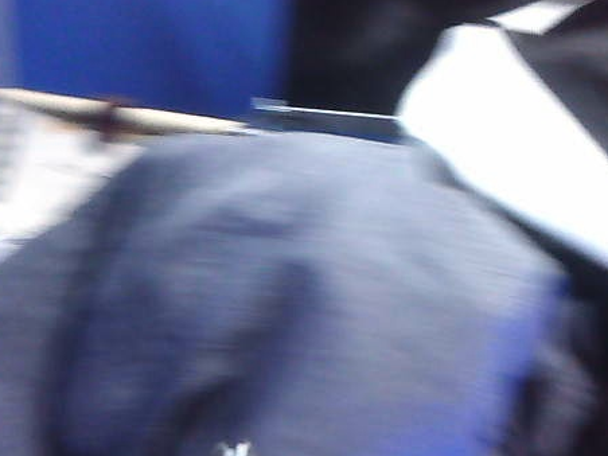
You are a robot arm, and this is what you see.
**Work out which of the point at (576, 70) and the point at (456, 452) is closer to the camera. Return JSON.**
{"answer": "point at (456, 452)"}

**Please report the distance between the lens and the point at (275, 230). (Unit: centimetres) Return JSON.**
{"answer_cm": 18.9}

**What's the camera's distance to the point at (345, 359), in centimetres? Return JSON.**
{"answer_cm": 15.9}

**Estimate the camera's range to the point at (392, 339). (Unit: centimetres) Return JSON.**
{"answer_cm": 15.9}

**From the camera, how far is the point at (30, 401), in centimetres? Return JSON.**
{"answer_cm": 26.3}

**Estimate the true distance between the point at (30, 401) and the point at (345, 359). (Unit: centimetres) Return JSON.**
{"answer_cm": 16.9}

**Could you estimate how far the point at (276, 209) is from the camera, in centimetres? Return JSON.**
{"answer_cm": 19.6}

